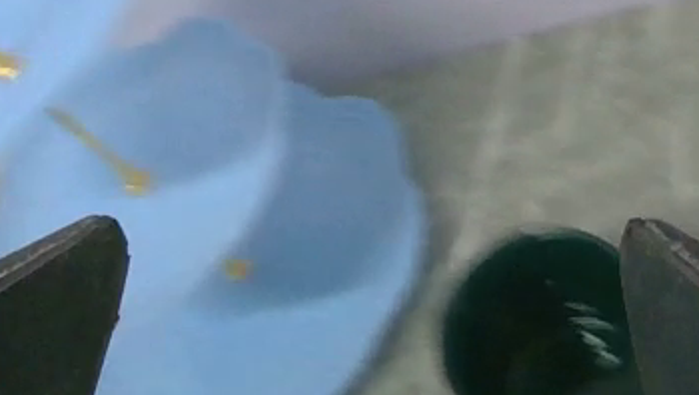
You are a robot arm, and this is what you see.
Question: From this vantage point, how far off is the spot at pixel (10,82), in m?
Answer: approximately 0.381 m

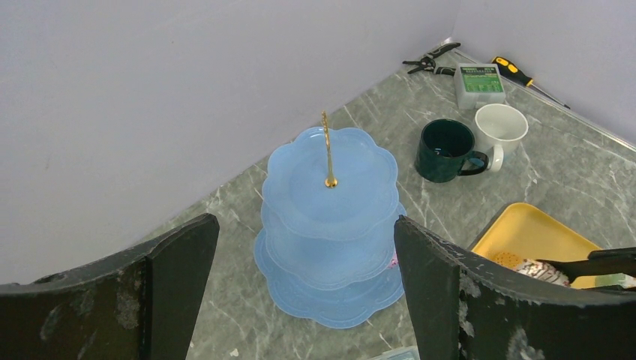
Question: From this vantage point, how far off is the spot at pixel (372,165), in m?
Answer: approximately 0.387 m

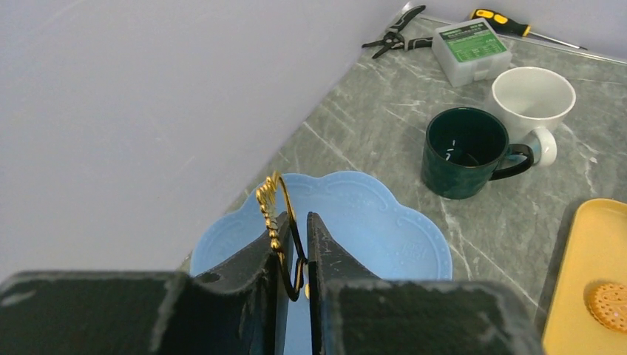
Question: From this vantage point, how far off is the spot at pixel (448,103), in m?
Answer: approximately 0.501 m

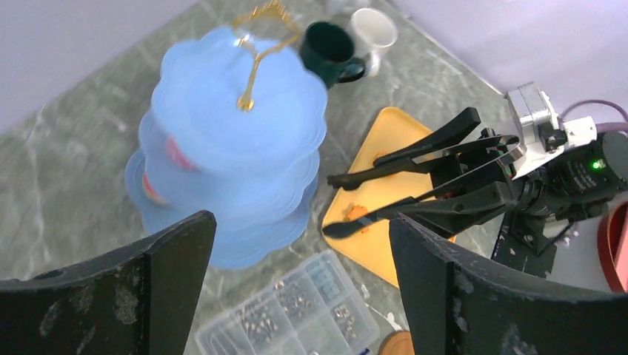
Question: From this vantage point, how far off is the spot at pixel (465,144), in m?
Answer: approximately 0.327 m

